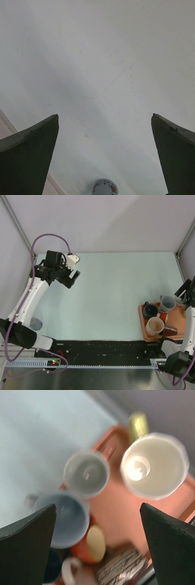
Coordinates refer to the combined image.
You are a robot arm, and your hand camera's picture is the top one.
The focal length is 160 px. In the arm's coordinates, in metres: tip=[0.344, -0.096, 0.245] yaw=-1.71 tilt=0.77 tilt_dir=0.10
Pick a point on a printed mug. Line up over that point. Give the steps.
Printed mug: pixel (104, 187)
Going straight down, the gripper lands at: (128, 92)
Offset right in the image ≈ -0.056 m
Offset up in the image ≈ -0.238 m
Image right, in the arm's axes = (cos(yaw), sin(yaw)) = (cos(-1.71), sin(-1.71)) = (-0.139, -0.990)
Image up, in the arm's axes = (-sin(yaw), cos(yaw)) = (0.990, -0.139)
Move = offset right × image right + offset up × image up = -0.056 × (-0.139, -0.990) + (-0.238) × (0.990, -0.139) = (-0.228, 0.089) m
Goal = tip + move = (0.344, -0.096) + (-0.228, 0.089) = (0.116, -0.007) m
Length of the move = √((-0.228)² + 0.089²) = 0.245 m
Lined up before moving (within 0.02 m)? 0.245 ≥ 0.02, so no
